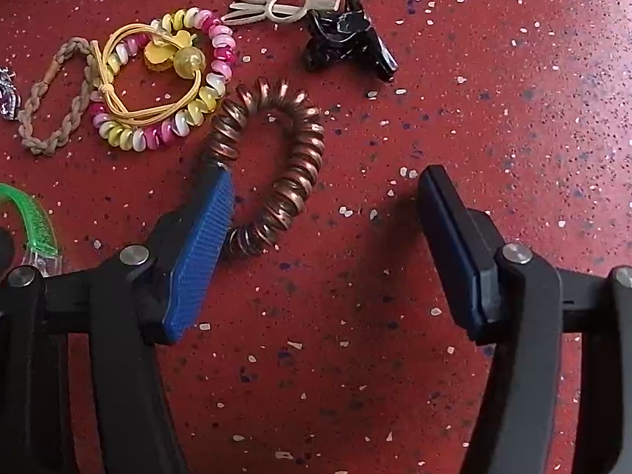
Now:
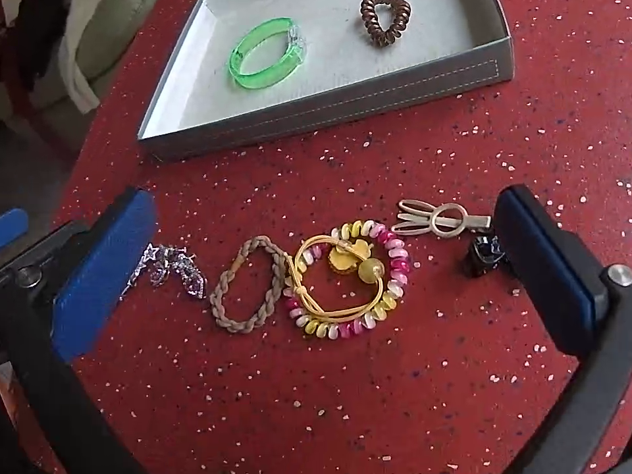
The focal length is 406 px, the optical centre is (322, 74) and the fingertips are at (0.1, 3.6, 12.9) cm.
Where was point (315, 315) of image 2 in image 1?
[118, 118]
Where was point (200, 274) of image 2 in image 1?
[14, 90]
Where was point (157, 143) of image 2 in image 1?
out of view
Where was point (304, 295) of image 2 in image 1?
[109, 93]
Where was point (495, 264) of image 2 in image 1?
[345, 49]
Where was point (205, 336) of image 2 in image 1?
[13, 165]
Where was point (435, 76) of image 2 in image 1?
out of view
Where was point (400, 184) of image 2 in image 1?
out of view
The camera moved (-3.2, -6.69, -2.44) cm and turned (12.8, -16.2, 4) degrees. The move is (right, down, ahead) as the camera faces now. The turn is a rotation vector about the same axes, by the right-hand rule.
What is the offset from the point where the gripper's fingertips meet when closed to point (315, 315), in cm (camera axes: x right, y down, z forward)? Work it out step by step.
Same point in image 1: (118, 118)
Lens distortion: too large to triangulate
Estimated depth ≈ 18.1 cm
Right of the camera ≈ -0.4 cm
Down from the camera ≈ 12.3 cm
From the fingertips = (right, down, depth) - fingertips = (-0.4, 12.3, 18.1) - (0.1, 3.6, 12.9) = (-0.5, 8.7, 5.2) cm
Between the fingers? no
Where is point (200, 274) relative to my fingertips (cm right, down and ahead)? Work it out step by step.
Same point in image 1: (14, 90)
Lens distortion: too large to triangulate
Estimated depth ≈ 22.9 cm
Right of the camera ≈ -7.9 cm
Down from the camera ≈ 12.8 cm
From the fingertips = (right, down, depth) - fingertips = (-7.9, 12.8, 22.9) - (0.1, 3.6, 12.9) = (-8.0, 9.2, 10.0) cm
Between the fingers? no
